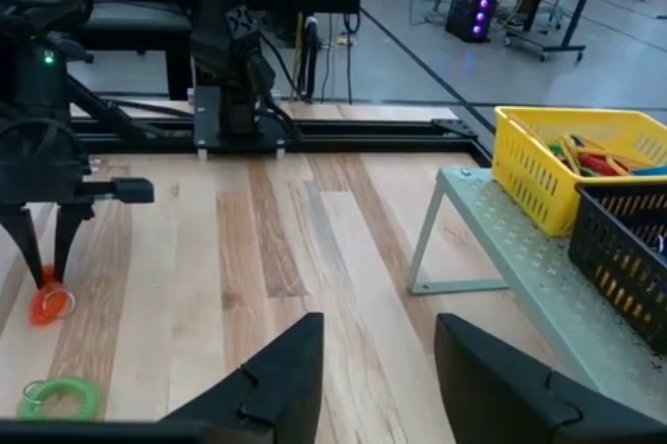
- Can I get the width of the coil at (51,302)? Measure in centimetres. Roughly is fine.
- 3 centimeters
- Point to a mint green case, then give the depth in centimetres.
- I don't see the mint green case anywhere in the frame.
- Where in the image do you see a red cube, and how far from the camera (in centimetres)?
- I can't answer that: there isn't a red cube in the photo.
